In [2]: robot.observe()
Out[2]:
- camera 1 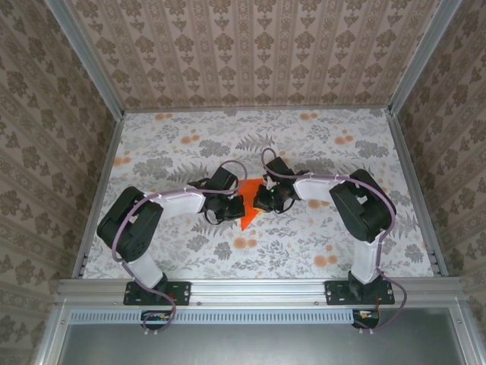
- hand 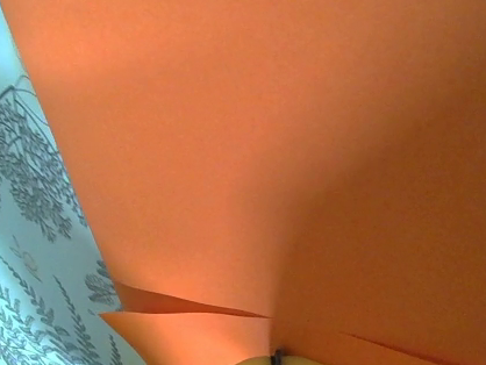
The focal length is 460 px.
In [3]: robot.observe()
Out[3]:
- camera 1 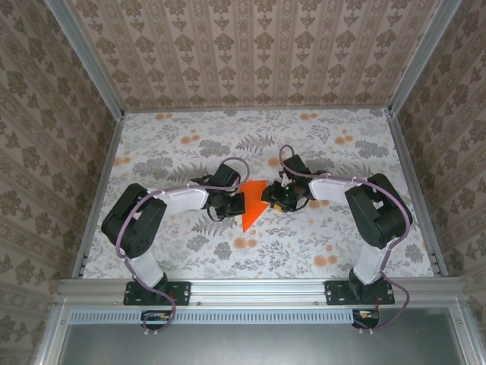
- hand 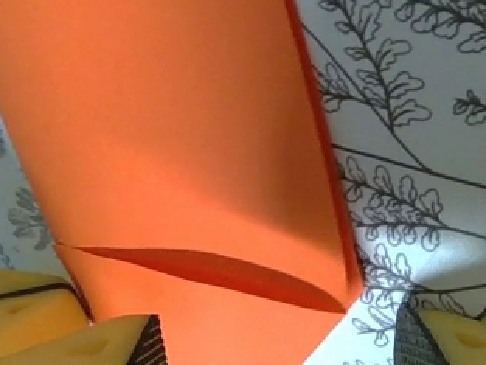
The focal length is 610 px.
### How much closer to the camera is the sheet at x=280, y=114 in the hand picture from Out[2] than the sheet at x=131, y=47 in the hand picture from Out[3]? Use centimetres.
3.8 centimeters

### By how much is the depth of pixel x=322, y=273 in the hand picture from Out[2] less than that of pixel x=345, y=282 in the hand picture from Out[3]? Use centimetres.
2.5 centimeters

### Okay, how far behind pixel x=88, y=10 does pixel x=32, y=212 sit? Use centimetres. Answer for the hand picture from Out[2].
Approximately 5.6 centimeters

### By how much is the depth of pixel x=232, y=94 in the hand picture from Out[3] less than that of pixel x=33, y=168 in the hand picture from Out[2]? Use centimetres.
3.5 centimeters

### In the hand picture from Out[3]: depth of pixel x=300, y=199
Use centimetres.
Approximately 9.7 centimeters

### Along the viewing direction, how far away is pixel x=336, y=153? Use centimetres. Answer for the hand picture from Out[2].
Approximately 6.4 centimeters

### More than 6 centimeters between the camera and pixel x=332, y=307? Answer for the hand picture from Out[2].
Yes

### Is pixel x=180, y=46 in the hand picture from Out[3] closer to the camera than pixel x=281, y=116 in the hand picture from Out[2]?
No

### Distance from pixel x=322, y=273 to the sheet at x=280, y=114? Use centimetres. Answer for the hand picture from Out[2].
Approximately 2.7 centimeters

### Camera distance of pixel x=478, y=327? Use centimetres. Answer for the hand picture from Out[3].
Approximately 8.3 centimeters

